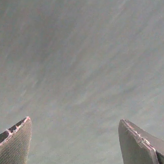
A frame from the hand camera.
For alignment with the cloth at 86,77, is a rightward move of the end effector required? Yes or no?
yes
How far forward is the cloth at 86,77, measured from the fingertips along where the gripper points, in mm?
83
